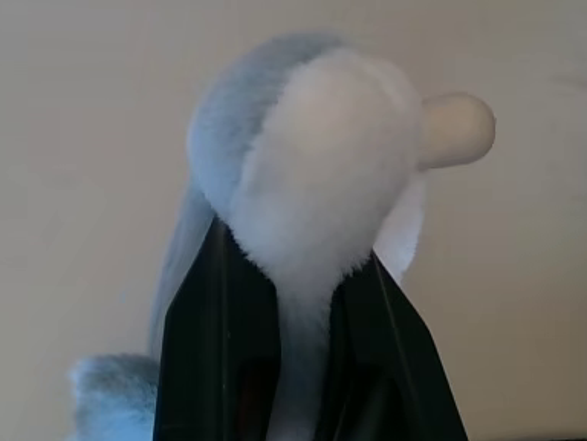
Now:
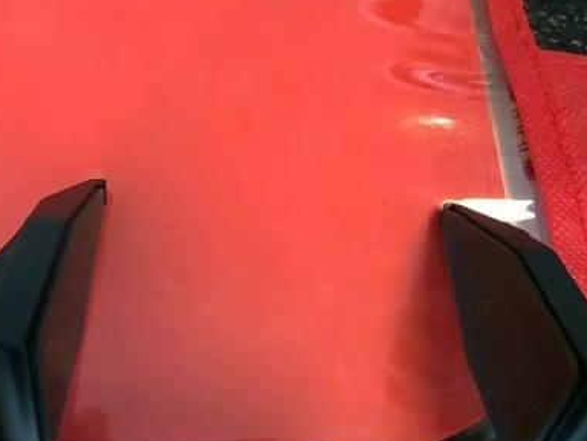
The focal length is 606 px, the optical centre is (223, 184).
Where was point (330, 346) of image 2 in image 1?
out of view
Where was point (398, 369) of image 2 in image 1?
out of view
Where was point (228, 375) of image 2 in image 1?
out of view
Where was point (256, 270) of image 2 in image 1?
out of view
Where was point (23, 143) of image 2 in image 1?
out of view
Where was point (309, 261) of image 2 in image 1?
out of view
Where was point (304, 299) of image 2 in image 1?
out of view
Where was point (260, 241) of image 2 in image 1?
out of view
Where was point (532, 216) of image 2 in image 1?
out of view
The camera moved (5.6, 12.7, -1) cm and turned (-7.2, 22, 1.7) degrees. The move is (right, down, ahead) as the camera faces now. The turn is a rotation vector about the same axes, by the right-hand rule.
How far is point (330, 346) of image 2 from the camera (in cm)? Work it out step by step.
In image 1: out of view, so can't triangulate
Estimated depth ≈ 12.6 cm
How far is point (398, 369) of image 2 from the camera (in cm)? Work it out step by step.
In image 1: out of view, so can't triangulate
Estimated depth ≈ 12.5 cm
